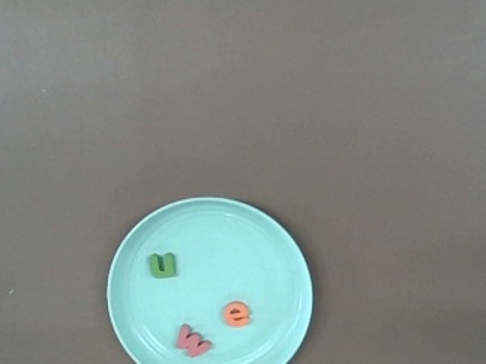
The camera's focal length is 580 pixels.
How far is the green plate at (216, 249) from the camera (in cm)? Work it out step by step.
Actual span ≈ 19.9 cm
Edges: (107, 296), (312, 296)
Apparent span = 312 − 107 = 205 px
Distance = focal length × actual span / apparent span = 580 × 19.9 / 205 = 56.3 cm
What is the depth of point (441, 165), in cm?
54.8
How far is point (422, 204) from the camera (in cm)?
55.6
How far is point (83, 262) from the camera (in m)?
0.586
